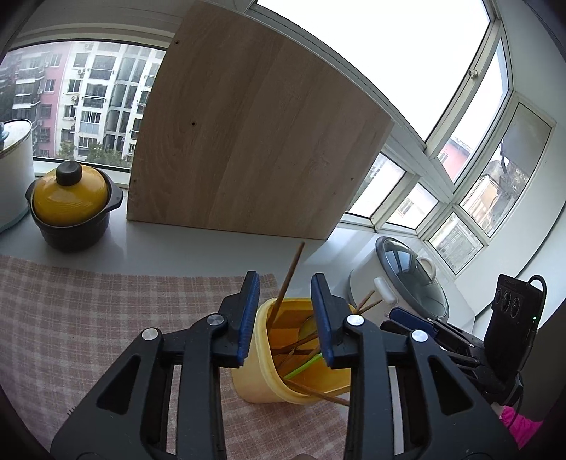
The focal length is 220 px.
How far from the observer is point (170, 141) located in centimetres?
31.1

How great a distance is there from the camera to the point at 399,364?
63 millimetres

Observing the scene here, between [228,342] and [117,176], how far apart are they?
1.649 feet

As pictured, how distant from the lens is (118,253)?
11.43 inches

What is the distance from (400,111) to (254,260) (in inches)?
27.00

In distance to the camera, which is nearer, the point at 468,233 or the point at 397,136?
the point at 397,136

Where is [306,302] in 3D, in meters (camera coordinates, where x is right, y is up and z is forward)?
(0.026, -0.093, 0.244)

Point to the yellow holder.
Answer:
(262,375)

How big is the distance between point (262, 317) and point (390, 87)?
718 mm

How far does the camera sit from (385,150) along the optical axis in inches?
25.97

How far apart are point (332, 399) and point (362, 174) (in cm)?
54.4

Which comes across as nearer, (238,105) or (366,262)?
(238,105)

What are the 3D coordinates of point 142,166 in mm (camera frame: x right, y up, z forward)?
(-243, 97, 310)

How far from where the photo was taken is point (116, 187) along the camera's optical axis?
0.951 ft

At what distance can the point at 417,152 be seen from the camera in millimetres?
679

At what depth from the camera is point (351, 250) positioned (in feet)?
2.35

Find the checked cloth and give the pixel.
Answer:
(71, 318)

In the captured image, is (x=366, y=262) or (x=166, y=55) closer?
(x=166, y=55)

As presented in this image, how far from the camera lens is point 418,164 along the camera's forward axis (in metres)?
0.73
